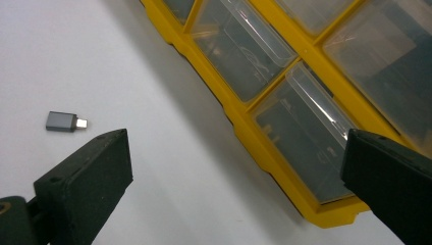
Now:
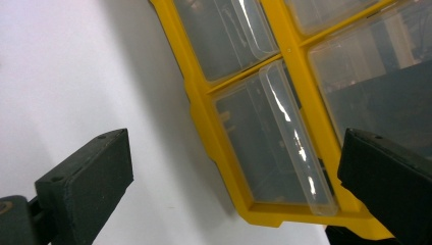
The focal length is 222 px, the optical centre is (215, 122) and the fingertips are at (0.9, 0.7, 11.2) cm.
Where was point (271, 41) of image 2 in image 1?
[288, 49]
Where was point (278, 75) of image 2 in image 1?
[303, 74]
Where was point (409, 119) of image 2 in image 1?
out of view
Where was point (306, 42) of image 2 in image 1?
[317, 39]
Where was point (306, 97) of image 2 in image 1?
[337, 88]
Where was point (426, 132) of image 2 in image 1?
out of view
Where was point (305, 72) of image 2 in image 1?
[326, 65]
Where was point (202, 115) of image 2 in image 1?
[246, 133]
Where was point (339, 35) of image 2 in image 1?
[346, 25]
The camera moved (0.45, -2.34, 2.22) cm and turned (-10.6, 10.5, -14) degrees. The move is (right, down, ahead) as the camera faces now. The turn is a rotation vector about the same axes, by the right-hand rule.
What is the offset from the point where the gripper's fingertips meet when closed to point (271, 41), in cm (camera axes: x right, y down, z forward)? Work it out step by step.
Match in image 1: (288, 49)
Lens distortion: small
Corrected for the turn = (288, 49) rotated by (10.6, -10.5, 14) degrees = (270, 22)
Parallax in y = 22 − 41 = -19 px
Pixels from centre = 22 − 122 = -100 px
Depth = (focal length × move down − pixels from centre × move ahead) ÷ parallax = (222 × (-2.34) − (-100) × 2.22) ÷ (-19) = (-519.48 − (-222)) ÷ (-19) = -297.48 ÷ (-19) = 15.7 cm
Right of the camera = (x − centre x) × depth ÷ focal length = (271 − 215) × 15.7 ÷ 222 = 4.0 cm
Down from the camera = (y − centre y) × depth ÷ focal length = (41 − 122) × 15.7 ÷ 222 = -5.7 cm
Offset = (right, down, depth) − fingertips = (4.0, -5.7, 15.7) − (0.9, 0.7, 11.2) = (3.1, -6.4, 4.5) cm
Would the fingertips close on that exact spot? no
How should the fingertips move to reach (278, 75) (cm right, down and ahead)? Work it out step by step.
Match in image 1: (303, 74)
Lens distortion: small
Corrected for the turn = (303, 74) rotated by (10.6, -10.5, 14) degrees = (276, 52)
Parallax in y = 52 − 75 = -23 px
Pixels from centre = 52 − 122 = -70 px
Depth = (focal length × move down − pixels from centre × move ahead) ÷ parallax = (222 × (-2.34) − (-70) × 2.22) ÷ (-23) = (-519.48 − (-155.4)) ÷ (-23) = -364.08 ÷ (-23) = 15.8 cm
Right of the camera = (x − centre x) × depth ÷ focal length = (278 − 215) × 15.8 ÷ 222 = 4.5 cm
Down from the camera = (y − centre y) × depth ÷ focal length = (75 − 122) × 15.8 ÷ 222 = -3.3 cm
Offset = (right, down, depth) − fingertips = (4.5, -3.3, 15.8) − (0.9, 0.7, 11.2) = (3.6, -4.0, 4.6) cm
Would the fingertips close on that exact spot? no
